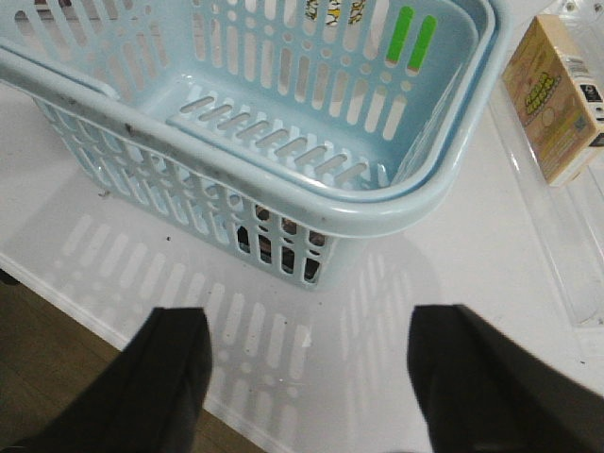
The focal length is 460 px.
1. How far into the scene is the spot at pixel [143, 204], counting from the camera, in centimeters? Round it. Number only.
40
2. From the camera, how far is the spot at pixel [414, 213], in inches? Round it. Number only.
9
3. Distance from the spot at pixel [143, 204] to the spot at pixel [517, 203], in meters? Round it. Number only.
0.35
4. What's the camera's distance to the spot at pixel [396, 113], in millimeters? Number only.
440
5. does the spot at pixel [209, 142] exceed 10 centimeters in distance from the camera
Yep.
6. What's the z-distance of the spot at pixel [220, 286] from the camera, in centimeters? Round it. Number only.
39
